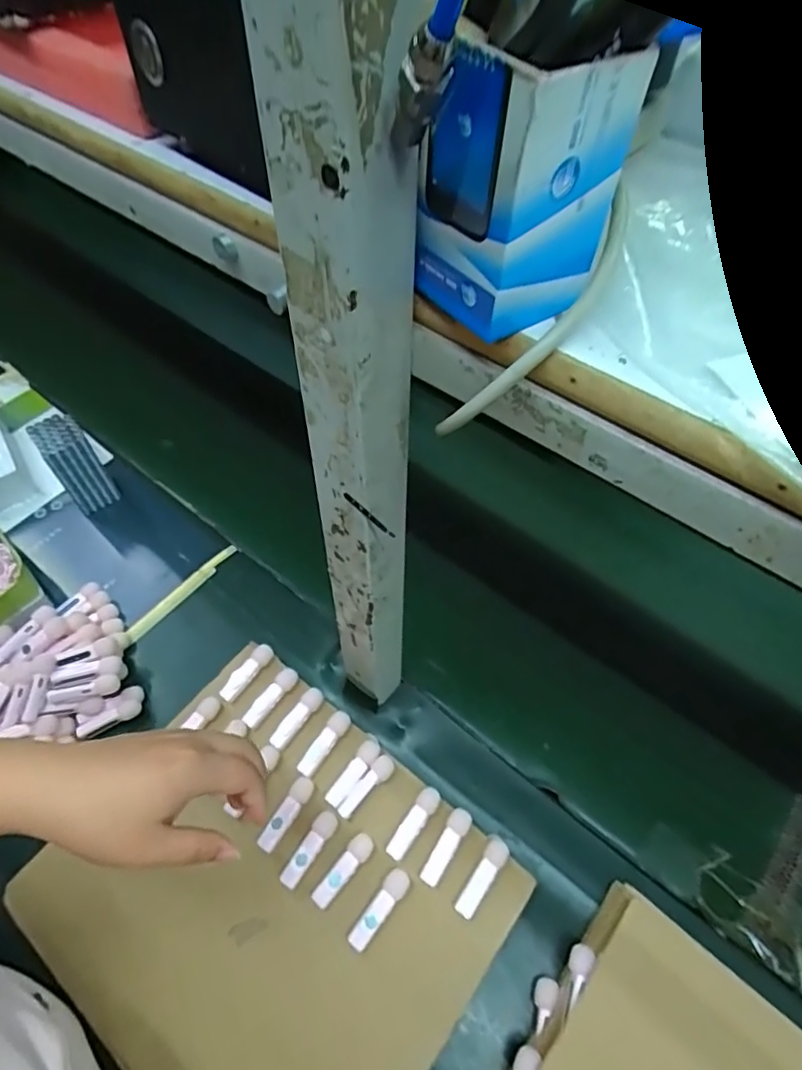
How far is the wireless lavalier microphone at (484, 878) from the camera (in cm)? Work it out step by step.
Edge pixels: (503, 840), (462, 917)
Physical size across the view ≈ 7.2 cm
Size in pixels = √((503 - 462)² + (917 - 840)²) = 87 px
Focal length ≈ 590 px
Distance from the camera = focal length × physical size / size in pixels = 590 × 7.2 / 87 = 48.8 cm
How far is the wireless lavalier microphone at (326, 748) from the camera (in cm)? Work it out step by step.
Edge pixels: (346, 714), (301, 774)
Physical size across the view ≈ 7.1 cm
Size in pixels = √((346 - 301)² + (774 - 714)²) = 75 px
Distance from the camera = focal length × physical size / size in pixels = 590 × 7.1 / 75 = 55.9 cm
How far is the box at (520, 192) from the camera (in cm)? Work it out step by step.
Edge pixels: (562, 68), (484, 341)
Physical size across the view ≈ 10.4 cm
Size in pixels = √((562 - 484)² + (341 - 68)²) = 284 px
Distance from the camera = focal length × physical size / size in pixels = 590 × 10.4 / 284 = 21.6 cm
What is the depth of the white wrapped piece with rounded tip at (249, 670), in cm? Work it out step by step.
Edge pixels: (269, 646), (222, 699)
Physical size across the view ≈ 7.1 cm
Size in pixels = √((269 - 222)² + (699 - 646)²) = 71 px
Distance from the camera = focal length × physical size / size in pixels = 590 × 7.1 / 71 = 59.0 cm
